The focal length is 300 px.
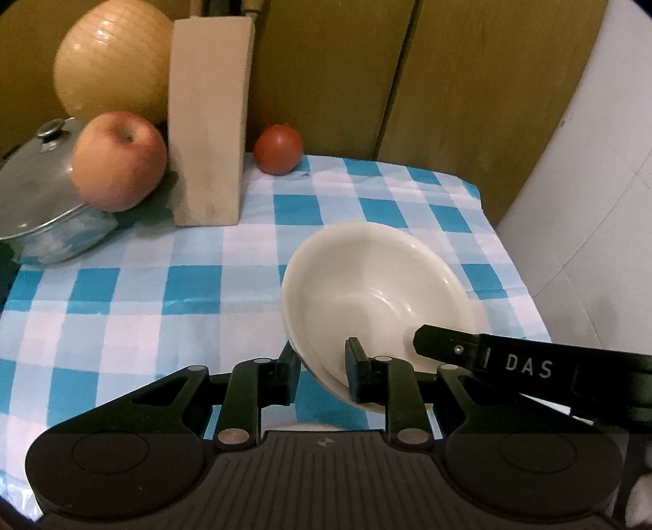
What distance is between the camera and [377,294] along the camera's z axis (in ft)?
0.643

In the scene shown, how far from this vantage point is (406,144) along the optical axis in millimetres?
449

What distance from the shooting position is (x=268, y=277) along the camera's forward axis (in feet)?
0.948

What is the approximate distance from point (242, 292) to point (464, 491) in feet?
0.837

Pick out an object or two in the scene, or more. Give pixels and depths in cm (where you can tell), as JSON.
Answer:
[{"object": "lidded steel pot", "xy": [37, 204]}, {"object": "blue checked tablecloth", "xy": [163, 285], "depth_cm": 26.0}, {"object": "apple", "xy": [118, 161], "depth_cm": 16.5}, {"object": "wooden knife block", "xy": [208, 122], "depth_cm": 24.1}, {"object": "cream bowl", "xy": [379, 294], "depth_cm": 19.6}, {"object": "onion", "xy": [114, 61], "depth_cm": 16.6}]

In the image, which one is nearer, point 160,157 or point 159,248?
point 160,157

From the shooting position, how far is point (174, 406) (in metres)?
0.067

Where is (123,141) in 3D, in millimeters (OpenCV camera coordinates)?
(-146, -97, 169)

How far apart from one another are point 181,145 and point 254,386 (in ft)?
0.834

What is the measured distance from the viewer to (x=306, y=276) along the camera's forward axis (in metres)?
0.164

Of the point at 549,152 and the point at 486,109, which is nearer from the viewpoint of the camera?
the point at 486,109

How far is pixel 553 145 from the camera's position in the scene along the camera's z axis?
0.450 meters

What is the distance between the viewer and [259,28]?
277 millimetres

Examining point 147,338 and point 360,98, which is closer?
point 147,338

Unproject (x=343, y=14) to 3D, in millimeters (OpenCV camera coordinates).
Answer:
(21, -327, 276)

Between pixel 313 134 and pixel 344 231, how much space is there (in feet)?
1.006

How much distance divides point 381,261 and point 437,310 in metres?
0.047

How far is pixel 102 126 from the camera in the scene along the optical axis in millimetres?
155
